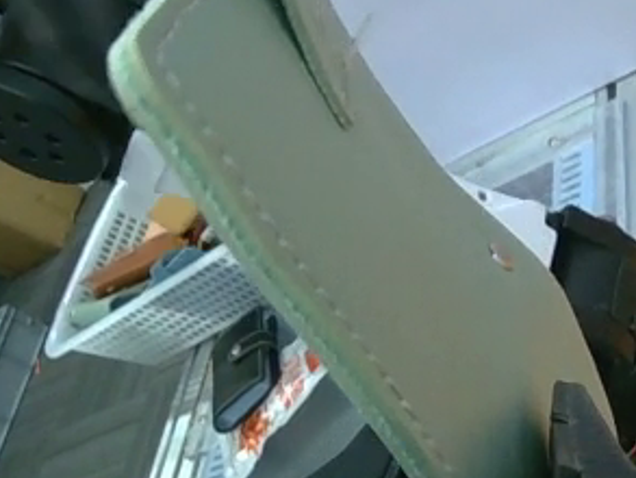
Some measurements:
- Say whether the surface at x=172, y=337 sits closer to the lens than the surface at x=580, y=313 does.
- no
- Tell me how much more distant the surface at x=40, y=396 is than the surface at x=524, y=407. Answer in a sentence.
- The surface at x=40, y=396 sits deeper in the scene than the surface at x=524, y=407, by 3502 mm.
- Check: the surface at x=150, y=424 nearer than 1000 mm to camera?
- no
- Tell me whether the surface at x=55, y=459 is closer to the camera than the surface at x=226, y=368.
- no
- Distance, the surface at x=172, y=337 to the surface at x=40, y=396? Answer in a sentence.
- The straight-line distance between the surface at x=172, y=337 and the surface at x=40, y=396 is 2812 mm.
- What's the length of the vector from the surface at x=524, y=407 to the surface at x=150, y=424? Answer in a sentence.
- As the crow flies, the surface at x=524, y=407 to the surface at x=150, y=424 is 2832 mm.
